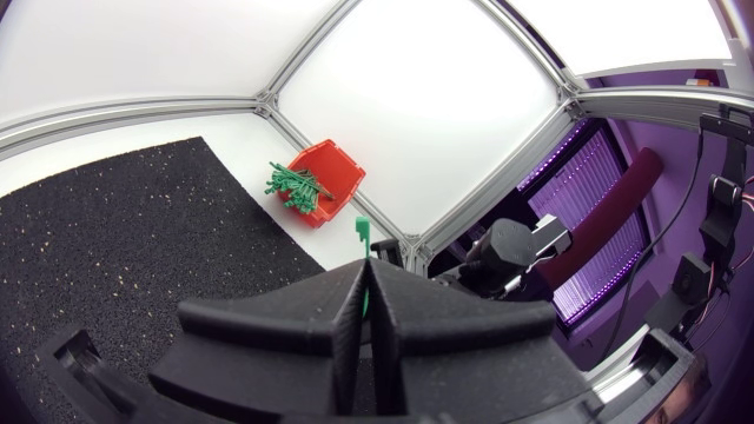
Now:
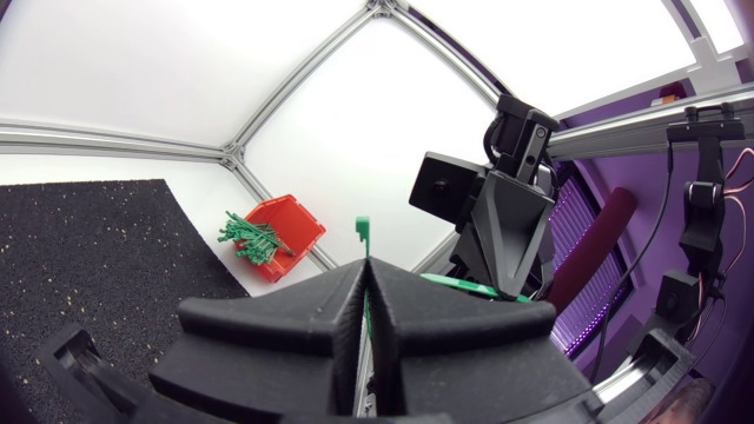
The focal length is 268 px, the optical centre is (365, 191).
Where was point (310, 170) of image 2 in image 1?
[347, 114]
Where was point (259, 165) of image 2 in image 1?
[294, 111]
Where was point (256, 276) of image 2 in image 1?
[301, 223]
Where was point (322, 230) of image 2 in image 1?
[362, 173]
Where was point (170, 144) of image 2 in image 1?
[203, 100]
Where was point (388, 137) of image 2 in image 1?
[425, 80]
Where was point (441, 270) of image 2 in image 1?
[474, 216]
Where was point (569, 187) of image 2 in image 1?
[598, 140]
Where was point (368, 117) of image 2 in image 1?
[404, 60]
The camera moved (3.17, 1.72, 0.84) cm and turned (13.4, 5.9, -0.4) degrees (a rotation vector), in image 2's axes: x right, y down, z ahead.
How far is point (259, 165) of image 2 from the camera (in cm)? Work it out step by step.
Same point in image 1: (294, 111)
Lens distortion: small
With the camera's turn undone = (294, 111) rotated by (-13.4, -5.9, 0.4) degrees = (267, 174)
Disparity in y = 174 - 165 = 9 px, too small to triangulate
Depth: about 83.7 cm
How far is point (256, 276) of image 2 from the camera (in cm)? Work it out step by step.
Same point in image 1: (301, 223)
Lens distortion: too large to triangulate
Depth: about 51.9 cm
